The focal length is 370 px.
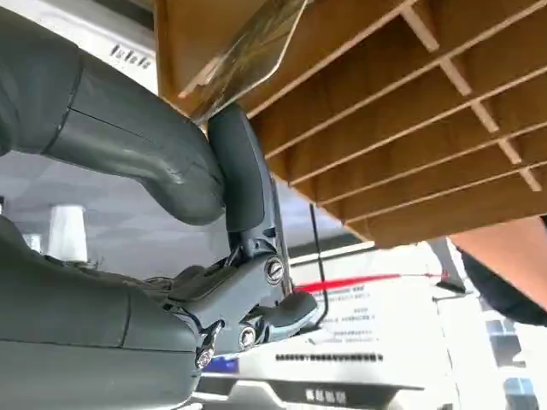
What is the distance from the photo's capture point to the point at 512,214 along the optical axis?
210 mm

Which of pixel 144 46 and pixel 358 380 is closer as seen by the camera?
pixel 144 46

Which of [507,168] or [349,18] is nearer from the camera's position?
[349,18]

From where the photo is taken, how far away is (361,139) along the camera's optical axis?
0.188m

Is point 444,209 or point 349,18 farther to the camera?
point 444,209

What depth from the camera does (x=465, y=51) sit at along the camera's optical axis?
6.10 inches

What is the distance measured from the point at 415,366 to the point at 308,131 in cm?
501.0

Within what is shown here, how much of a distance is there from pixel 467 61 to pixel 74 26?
17.8 cm

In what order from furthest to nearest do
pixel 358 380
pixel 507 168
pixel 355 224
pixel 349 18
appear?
pixel 358 380, pixel 355 224, pixel 507 168, pixel 349 18

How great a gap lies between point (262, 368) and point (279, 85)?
555.7cm

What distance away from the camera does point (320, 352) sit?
4.876 m

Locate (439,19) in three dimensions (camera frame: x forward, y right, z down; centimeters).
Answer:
(14.2, 6.1, -6.9)

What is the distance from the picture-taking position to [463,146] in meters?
0.179

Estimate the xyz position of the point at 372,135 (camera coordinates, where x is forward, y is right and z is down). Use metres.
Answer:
(0.184, 0.047, -0.034)

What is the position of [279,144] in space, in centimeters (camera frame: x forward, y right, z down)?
(19.5, 0.2, -3.1)

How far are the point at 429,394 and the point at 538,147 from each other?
498.5cm

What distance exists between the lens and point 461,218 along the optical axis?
22.7 cm

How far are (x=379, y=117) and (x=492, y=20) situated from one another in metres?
0.060

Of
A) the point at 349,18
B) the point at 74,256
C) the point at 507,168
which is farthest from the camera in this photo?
the point at 74,256

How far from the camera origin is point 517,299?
2.197ft

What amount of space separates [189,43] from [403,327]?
4.992 metres

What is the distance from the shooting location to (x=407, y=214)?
0.244m

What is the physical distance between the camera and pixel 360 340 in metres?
4.729
